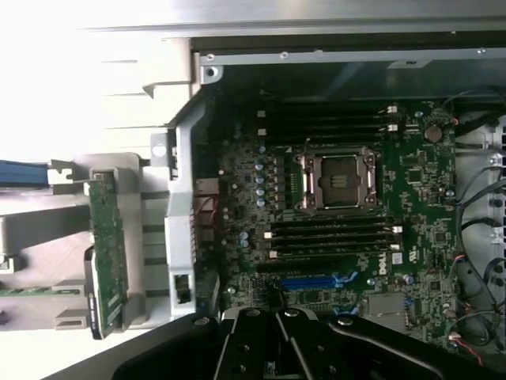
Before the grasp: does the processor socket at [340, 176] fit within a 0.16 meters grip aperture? Yep
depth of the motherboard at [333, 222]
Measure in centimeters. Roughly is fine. 36 centimeters
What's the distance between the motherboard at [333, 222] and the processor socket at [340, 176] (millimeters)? 54 millimeters
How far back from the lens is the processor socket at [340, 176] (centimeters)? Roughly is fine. 36 centimeters
